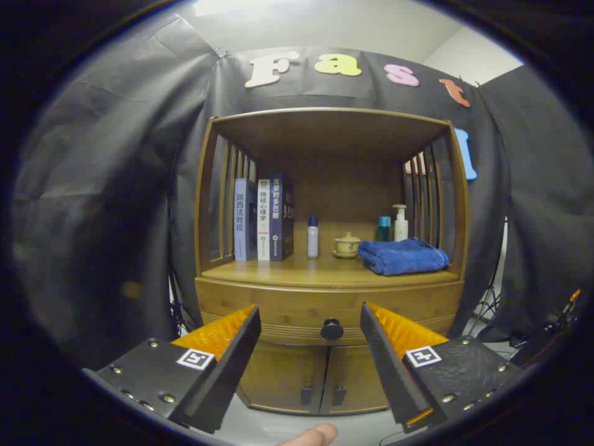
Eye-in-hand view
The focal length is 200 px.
How far into the scene is the small white bottle at column 313, row 236, counting from the camera in cm?
Answer:
58.7
For this image, is the camera closer to the pump bottle at column 400, row 223 or not, when compared with the countertop at column 296, row 271?
Answer:
No
Please tell me the depth of the round dark knob at column 331, row 329 as seen from the camera. Use cm.
Answer:
26.8
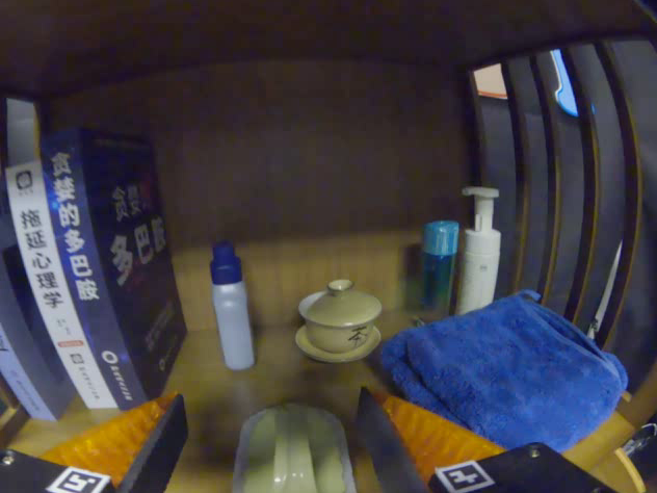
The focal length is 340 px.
How far into the scene is the saucer at column 327, row 357, counting from the camera in cm?
Answer:
30.2
For this image, is the camera closer to the pale green oblong dish at column 294, row 474 or not, when compared with the folded blue towel at column 507, row 370?
Answer:
Yes
Please tell me the depth of the point at column 457, row 160 as seen from the camera. Use cm.
Answer:
41.5
